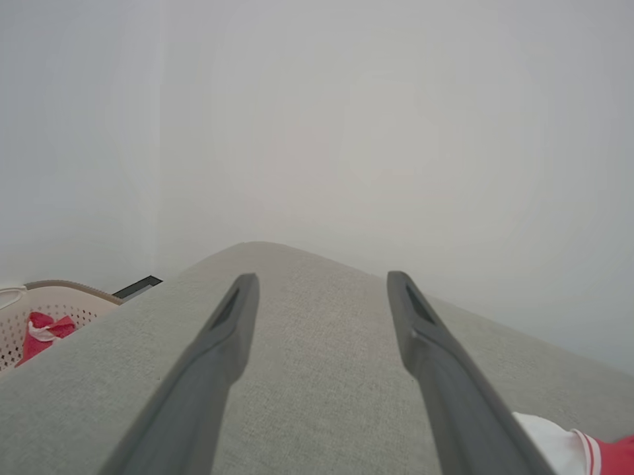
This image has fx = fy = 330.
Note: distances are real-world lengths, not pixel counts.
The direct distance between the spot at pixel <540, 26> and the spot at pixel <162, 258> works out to 93 centimetres.
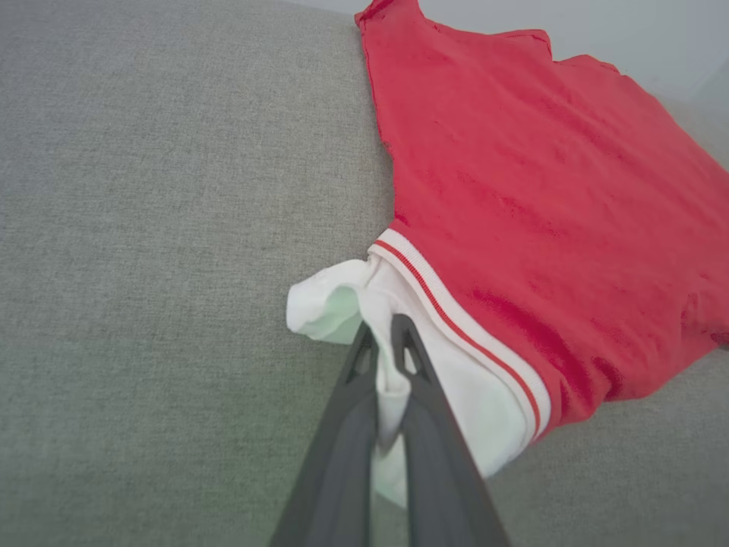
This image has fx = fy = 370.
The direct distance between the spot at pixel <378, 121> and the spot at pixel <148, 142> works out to 13 centimetres.
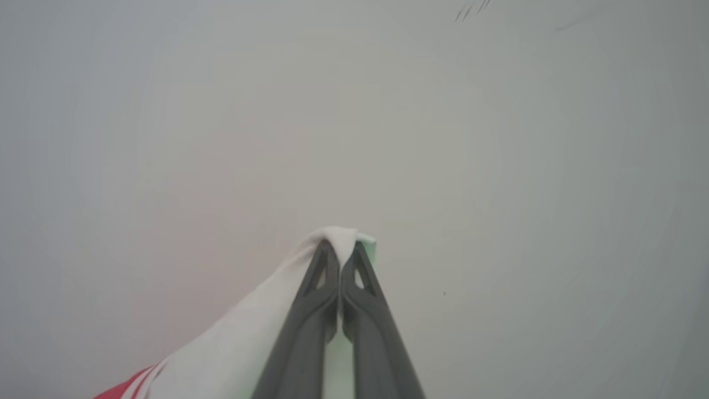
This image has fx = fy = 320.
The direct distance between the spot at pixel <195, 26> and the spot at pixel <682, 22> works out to 52 centimetres.
